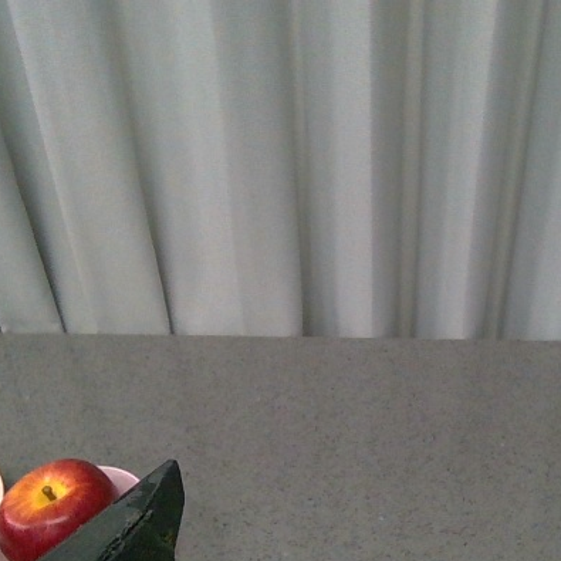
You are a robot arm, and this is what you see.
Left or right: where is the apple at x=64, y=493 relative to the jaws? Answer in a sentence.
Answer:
In this image, the apple at x=64, y=493 sits on the gripper's left.
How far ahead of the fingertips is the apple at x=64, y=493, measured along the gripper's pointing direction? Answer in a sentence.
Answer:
Along the tool axis, the apple at x=64, y=493 sits beyond the tool tip by 20.2 centimetres.
